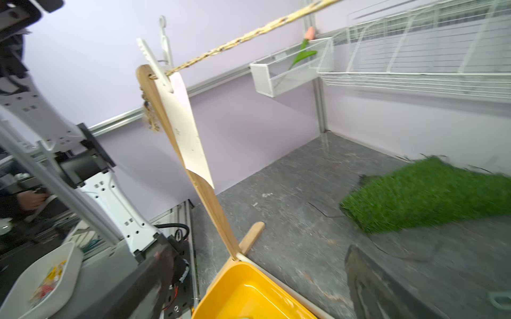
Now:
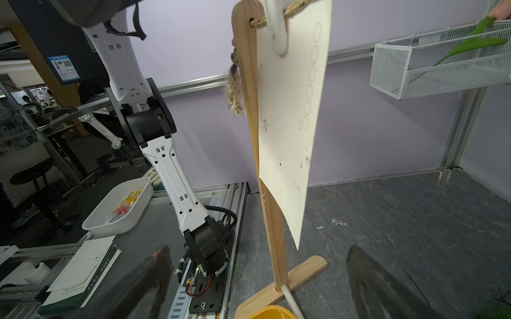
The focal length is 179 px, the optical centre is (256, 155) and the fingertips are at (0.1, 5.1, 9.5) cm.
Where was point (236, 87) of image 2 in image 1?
[151, 115]
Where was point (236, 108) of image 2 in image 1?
[155, 128]
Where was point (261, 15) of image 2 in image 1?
[154, 73]
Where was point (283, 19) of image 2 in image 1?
[166, 76]
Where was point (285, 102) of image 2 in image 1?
[182, 115]
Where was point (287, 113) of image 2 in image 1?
[185, 120]
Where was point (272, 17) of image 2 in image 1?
[160, 75]
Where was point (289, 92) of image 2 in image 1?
[181, 110]
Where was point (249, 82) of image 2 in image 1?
[159, 109]
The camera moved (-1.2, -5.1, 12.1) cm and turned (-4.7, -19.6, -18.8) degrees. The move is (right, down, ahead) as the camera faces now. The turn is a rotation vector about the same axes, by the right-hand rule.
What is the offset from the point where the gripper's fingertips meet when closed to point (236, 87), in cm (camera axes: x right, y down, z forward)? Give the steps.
Same point in image 1: (151, 115)
Lens distortion: small
Without the rotation = (151, 115) rotated by (4.7, 19.6, 18.8) degrees = (238, 85)
Shift in x = 238 - 236 = 2 px, too small to triangulate
Estimated depth ≈ 17.9 cm
Right of the camera ≈ -2.0 cm
Down from the camera ≈ -6.3 cm
From the fingertips = (right, down, depth) - fingertips = (-2.0, -6.3, 17.9) - (0.1, 5.1, 9.5) = (-2.1, -11.4, 8.4) cm
Between the fingers? no
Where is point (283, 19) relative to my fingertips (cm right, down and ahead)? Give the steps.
Same point in image 1: (166, 76)
Lens distortion: small
Without the rotation = (166, 76) rotated by (4.7, 19.6, 18.8) degrees = (261, 51)
Shift in y = 51 - 19 = 32 px
Pixels from centre = 51 - 155 = -104 px
Depth = (focal length × move down - pixels from centre × move ahead) / shift = (179 × (-5.1) - (-104) × 12.1) / 32 = (-912.9 - (-1258.4)) / 32 = 345.5 / 32 = 10.8 cm
Right of the camera ≈ 1.6 cm
Down from the camera ≈ -7.7 cm
From the fingertips = (right, down, depth) - fingertips = (1.6, -7.7, 10.8) - (0.1, 5.1, 9.5) = (1.5, -12.8, 1.3) cm
Between the fingers? no
